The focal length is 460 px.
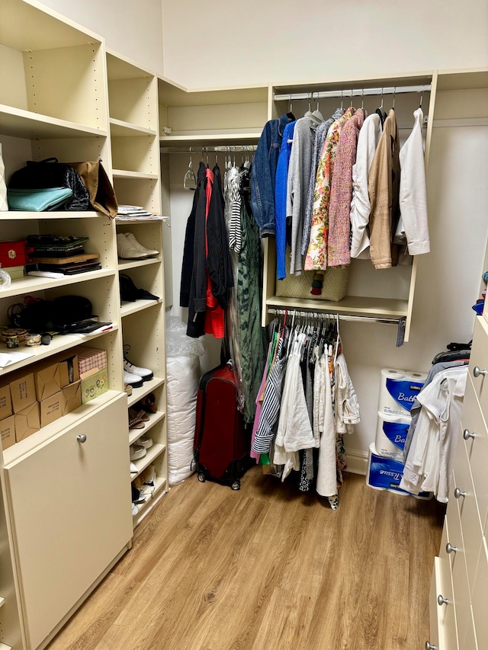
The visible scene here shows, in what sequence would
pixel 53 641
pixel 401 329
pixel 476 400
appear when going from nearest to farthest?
1. pixel 476 400
2. pixel 53 641
3. pixel 401 329

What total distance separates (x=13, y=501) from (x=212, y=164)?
213cm

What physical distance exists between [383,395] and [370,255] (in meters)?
0.92

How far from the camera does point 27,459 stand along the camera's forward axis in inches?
61.5

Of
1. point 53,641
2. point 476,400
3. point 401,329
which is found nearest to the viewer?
point 476,400

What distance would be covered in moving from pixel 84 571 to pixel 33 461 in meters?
0.63

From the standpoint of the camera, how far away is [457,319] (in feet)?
8.41

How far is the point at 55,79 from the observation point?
1.85m

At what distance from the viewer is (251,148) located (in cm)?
254

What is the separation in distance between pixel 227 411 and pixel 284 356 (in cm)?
48

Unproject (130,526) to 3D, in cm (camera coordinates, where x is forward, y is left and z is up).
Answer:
(221, 54, -96)

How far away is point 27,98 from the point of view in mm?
1882

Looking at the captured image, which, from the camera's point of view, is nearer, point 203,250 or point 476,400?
point 476,400

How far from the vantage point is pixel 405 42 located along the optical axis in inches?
92.7

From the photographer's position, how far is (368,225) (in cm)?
210

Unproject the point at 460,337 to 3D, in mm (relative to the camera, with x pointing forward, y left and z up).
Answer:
(2584, -1207, -68)

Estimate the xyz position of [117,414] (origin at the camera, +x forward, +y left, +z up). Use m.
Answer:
(2.03, 0.55, -0.39)

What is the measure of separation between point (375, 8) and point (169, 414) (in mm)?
2423

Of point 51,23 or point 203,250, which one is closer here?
point 51,23

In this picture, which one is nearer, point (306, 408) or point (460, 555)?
point (460, 555)

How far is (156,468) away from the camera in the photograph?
8.83 feet

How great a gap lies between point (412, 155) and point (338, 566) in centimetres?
191

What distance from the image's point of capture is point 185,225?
296cm
